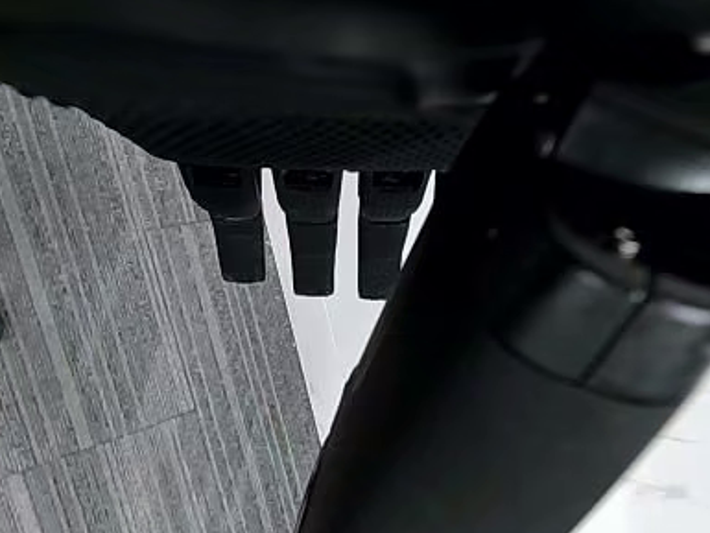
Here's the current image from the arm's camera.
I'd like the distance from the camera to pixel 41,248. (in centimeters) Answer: 55.8 cm from the camera.
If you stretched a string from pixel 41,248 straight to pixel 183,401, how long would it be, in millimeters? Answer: Around 216 mm, point to point.
